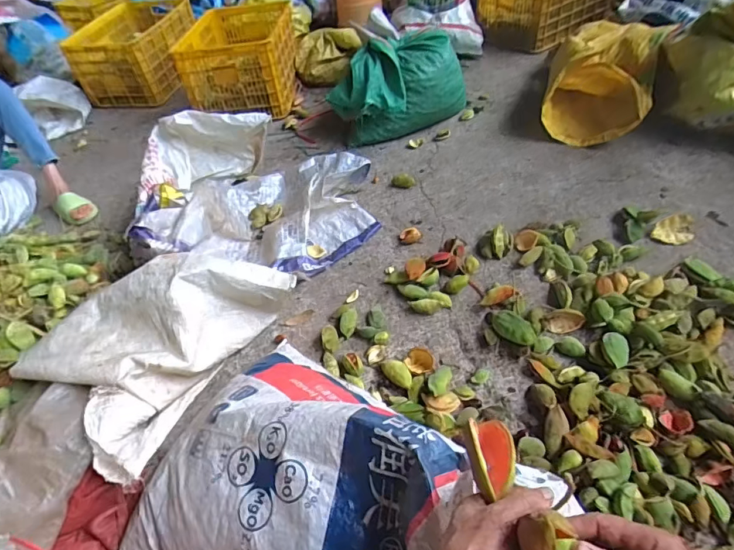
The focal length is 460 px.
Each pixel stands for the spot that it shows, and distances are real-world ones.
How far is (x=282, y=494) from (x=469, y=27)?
2246 mm

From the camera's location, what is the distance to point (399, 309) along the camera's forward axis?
113.9 cm

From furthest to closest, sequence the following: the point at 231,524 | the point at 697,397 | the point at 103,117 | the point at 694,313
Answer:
the point at 103,117 → the point at 694,313 → the point at 697,397 → the point at 231,524

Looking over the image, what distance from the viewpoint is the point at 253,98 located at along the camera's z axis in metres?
1.934

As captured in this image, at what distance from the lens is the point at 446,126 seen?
174.2 cm

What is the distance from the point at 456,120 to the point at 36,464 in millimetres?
1647

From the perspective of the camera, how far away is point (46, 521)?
29.90 inches

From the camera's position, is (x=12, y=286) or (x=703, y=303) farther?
(x=12, y=286)

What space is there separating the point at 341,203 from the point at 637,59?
3.725 feet

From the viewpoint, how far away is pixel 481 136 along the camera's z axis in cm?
168.8

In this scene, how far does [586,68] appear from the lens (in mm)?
1627

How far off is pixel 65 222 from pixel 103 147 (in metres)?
0.593

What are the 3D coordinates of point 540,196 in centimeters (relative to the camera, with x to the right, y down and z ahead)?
(53.2, -24.0, 140.6)

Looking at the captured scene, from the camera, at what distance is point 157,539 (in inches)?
28.16

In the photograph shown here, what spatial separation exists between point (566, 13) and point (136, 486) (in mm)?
2567

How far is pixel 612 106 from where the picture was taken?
154.8 centimetres

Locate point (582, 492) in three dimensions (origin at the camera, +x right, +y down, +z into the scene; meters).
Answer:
(0.358, 0.363, 0.757)

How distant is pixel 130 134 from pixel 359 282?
1.457m

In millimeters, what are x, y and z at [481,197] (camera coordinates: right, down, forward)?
(360, -245, 1444)

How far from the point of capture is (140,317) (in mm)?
1027

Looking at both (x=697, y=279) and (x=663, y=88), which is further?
(x=663, y=88)

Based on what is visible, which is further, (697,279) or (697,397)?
(697,279)

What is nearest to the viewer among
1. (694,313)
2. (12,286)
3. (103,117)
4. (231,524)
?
(231,524)
